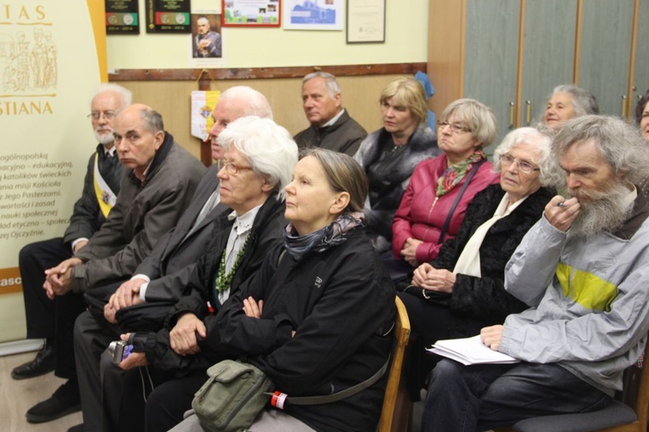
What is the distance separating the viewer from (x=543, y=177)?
275cm

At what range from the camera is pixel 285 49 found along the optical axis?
16.0 feet

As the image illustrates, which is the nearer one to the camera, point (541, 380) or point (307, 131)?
point (541, 380)

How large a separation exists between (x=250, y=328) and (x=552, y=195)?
125cm

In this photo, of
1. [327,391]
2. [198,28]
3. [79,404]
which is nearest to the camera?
[327,391]

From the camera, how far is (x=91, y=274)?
3.42 metres

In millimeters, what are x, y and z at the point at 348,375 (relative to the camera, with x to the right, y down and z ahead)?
(65, 441, 2138)

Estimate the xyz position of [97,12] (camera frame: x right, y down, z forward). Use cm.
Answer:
(-121, -108, 411)

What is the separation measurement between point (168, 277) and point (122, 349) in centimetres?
36

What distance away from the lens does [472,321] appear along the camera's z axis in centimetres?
279

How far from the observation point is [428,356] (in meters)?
2.91

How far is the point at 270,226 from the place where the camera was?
2.65m

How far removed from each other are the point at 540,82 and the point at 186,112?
236 centimetres

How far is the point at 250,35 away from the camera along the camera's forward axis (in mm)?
4766

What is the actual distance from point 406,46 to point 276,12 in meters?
0.98

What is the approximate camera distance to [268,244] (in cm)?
261

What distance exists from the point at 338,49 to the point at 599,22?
5.93 feet

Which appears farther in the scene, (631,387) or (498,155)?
(498,155)

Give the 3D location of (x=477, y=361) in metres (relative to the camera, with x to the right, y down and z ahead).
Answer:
(0.45, 0.42, 2.26)

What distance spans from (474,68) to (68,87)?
2.50 meters

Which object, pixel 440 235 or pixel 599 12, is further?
pixel 599 12

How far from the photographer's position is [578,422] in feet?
7.27

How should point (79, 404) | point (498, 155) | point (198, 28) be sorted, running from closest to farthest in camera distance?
point (498, 155) < point (79, 404) < point (198, 28)
